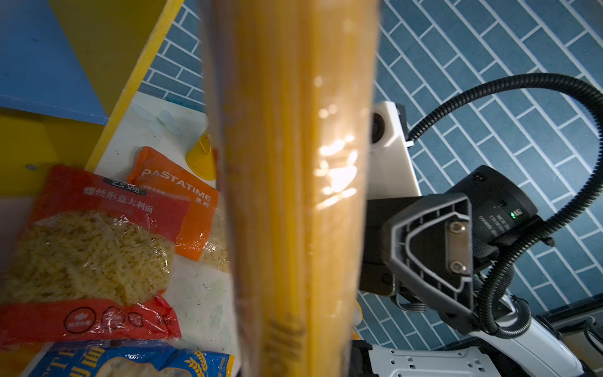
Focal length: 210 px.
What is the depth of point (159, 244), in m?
0.298
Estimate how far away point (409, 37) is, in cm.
53.6
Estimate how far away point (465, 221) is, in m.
0.106
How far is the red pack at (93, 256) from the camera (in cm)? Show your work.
Real span ≈ 18.3 cm
Edges: (88, 340), (99, 175)
Apparent span = √((99 - 88)² + (340 - 175)²) = 165 px
Distance = focal length × real span / apparent span = 210 × 18.3 / 165 = 23.3 cm
